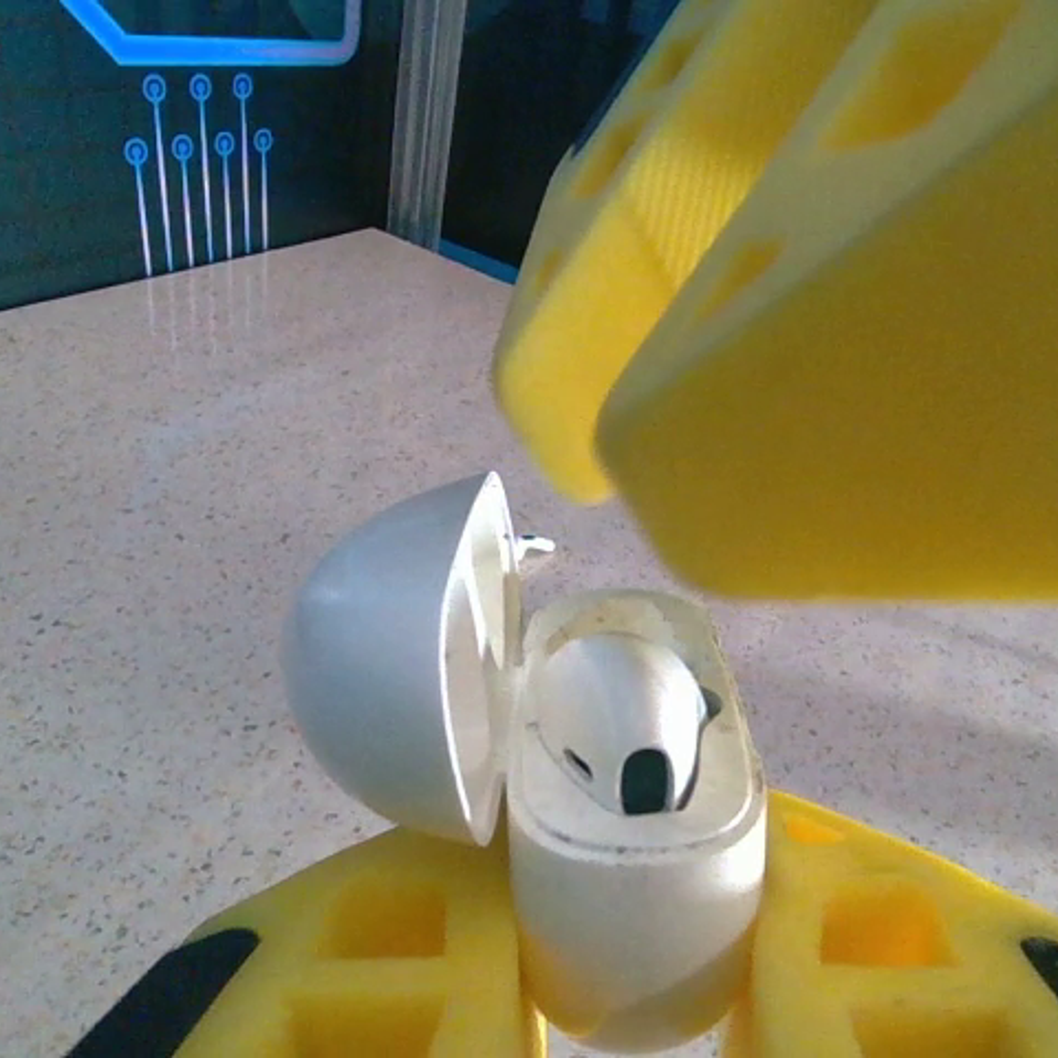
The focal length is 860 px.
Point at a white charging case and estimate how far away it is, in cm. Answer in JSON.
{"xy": [638, 907], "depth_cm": 5.8}
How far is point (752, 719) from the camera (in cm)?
39.1
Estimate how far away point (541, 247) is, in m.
0.08
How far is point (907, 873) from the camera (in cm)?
6.8
